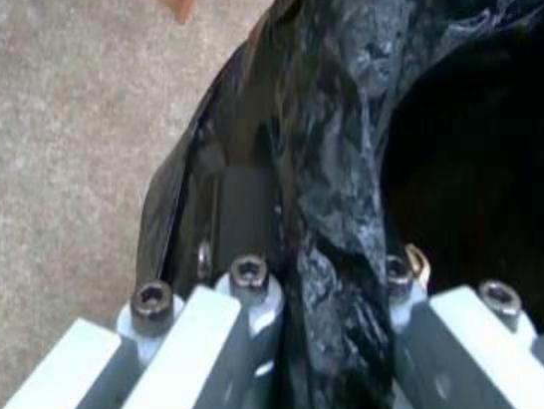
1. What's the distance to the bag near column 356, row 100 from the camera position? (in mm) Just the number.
95
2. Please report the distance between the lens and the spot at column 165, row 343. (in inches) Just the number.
3.1
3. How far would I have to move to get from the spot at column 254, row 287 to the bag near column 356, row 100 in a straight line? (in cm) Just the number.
3.3
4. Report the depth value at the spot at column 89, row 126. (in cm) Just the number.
51.2
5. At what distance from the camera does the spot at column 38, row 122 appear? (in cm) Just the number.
48.3
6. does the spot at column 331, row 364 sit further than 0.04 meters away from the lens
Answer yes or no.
Yes.
